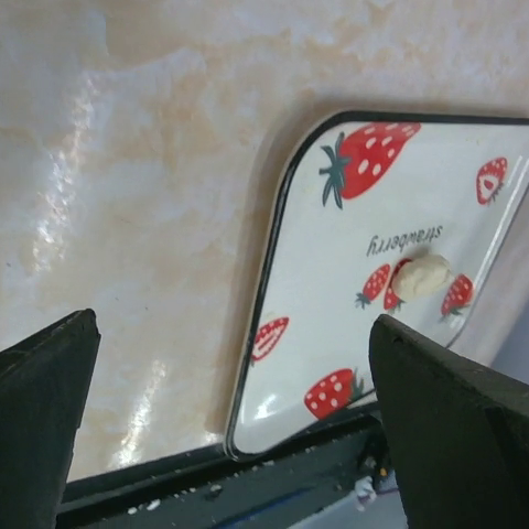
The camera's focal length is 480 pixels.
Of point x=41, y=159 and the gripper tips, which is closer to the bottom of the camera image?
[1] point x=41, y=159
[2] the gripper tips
[2]
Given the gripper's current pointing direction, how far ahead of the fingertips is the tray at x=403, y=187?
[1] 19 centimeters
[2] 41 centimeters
[1]
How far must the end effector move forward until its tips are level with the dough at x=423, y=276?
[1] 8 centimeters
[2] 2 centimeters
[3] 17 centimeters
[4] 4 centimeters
[3]
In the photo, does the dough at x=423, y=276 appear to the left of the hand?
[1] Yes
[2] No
[2]
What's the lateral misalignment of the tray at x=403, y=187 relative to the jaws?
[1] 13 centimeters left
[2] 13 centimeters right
[2]
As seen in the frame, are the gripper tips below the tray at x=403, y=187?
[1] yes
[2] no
[1]
